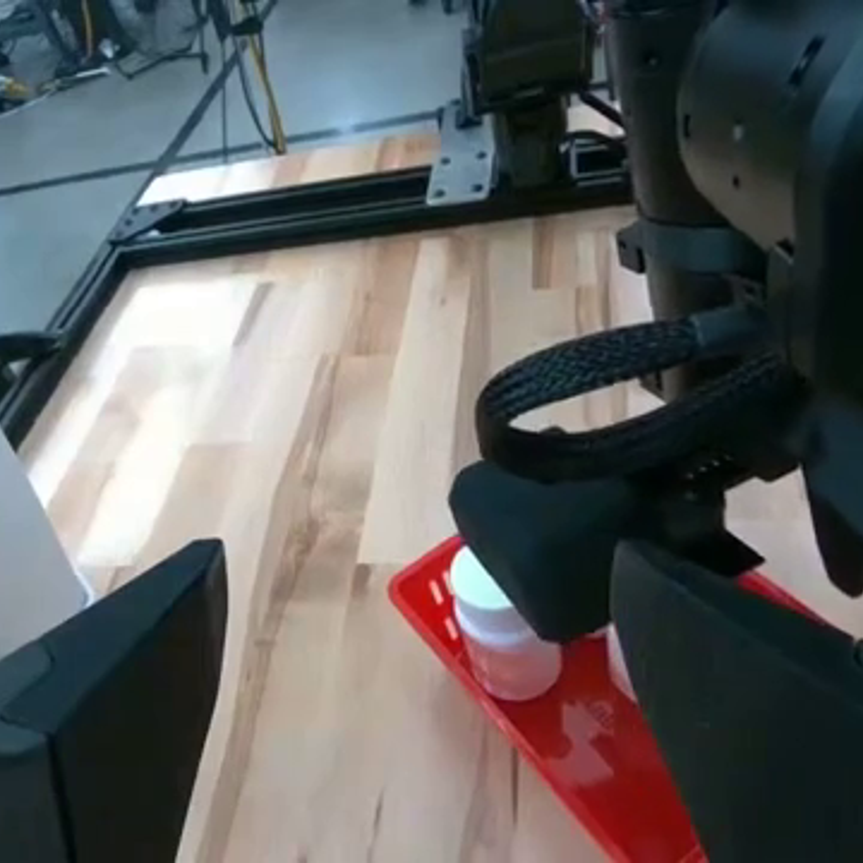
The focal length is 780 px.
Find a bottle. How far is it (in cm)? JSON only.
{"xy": [518, 660], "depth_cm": 31.6}
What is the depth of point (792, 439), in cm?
19.8
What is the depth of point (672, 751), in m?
0.09
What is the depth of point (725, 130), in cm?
14.4
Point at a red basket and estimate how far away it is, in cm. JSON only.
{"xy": [576, 729], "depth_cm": 33.2}
